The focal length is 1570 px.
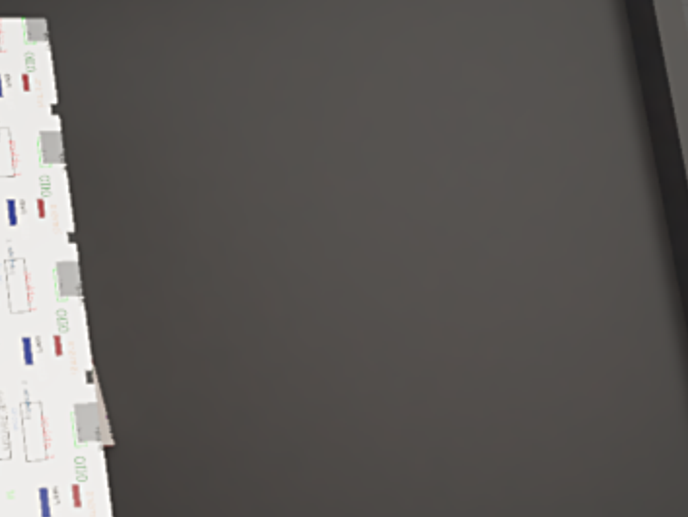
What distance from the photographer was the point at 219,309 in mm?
807

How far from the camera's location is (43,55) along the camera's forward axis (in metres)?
0.732

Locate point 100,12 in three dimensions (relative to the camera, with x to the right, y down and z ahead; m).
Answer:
(-0.126, -0.127, 0.827)

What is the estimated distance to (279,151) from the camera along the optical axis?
0.815 metres

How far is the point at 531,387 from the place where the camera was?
79.6 cm

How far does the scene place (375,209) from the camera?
81.0 centimetres

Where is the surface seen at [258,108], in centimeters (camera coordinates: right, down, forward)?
(-4.4, -7.8, 81.8)

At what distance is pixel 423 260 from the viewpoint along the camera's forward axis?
0.806 m

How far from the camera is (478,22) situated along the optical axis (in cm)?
81.9

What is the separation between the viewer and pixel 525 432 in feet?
2.603

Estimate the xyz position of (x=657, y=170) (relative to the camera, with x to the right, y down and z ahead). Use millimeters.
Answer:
(162, -45, 803)

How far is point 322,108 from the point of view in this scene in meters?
0.817
